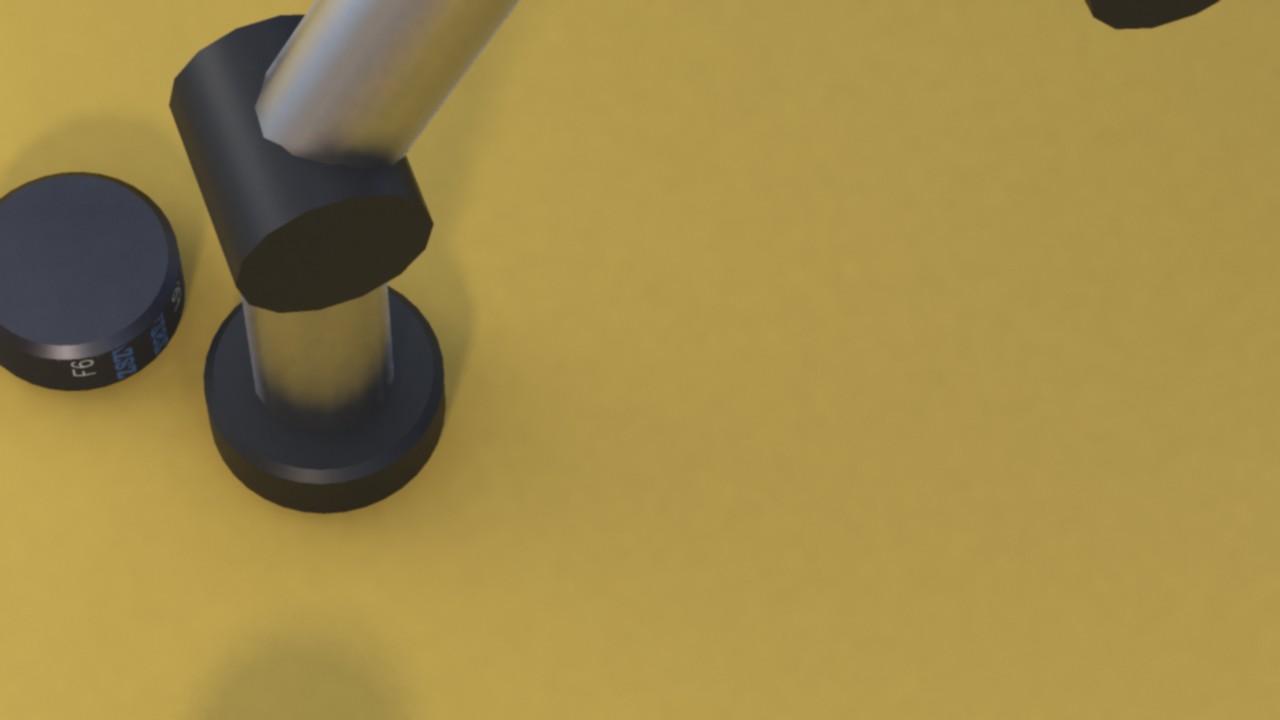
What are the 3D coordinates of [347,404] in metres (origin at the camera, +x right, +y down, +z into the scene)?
(-0.111, 0.017, 1.304)

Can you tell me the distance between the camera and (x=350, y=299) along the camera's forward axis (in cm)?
120.8

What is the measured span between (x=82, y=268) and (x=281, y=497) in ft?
0.40

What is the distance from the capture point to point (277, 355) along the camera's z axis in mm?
1270

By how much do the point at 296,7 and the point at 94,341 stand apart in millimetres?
195

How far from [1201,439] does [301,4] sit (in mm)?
418

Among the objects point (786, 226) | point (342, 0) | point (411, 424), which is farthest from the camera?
point (786, 226)

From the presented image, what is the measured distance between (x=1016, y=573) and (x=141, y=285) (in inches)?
14.20

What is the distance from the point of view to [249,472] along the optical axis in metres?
1.33

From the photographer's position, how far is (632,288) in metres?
1.39

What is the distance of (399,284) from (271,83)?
24.4cm

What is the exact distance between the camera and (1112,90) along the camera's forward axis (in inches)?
56.84

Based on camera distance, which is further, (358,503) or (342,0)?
(358,503)

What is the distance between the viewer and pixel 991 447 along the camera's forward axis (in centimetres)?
136.4

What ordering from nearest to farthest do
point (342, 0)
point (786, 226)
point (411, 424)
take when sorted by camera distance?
point (342, 0) → point (411, 424) → point (786, 226)

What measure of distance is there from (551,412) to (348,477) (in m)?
0.10

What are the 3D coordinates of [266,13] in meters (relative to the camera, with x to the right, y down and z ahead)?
(-0.158, -0.146, 1.449)

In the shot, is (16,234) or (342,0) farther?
(16,234)

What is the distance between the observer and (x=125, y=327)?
1.34m

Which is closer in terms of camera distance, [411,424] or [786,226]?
[411,424]

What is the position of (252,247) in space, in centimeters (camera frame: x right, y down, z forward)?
(-13.0, -3.8, 115.4)

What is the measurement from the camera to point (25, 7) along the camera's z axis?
1447 mm

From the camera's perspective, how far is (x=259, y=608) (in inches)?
52.08
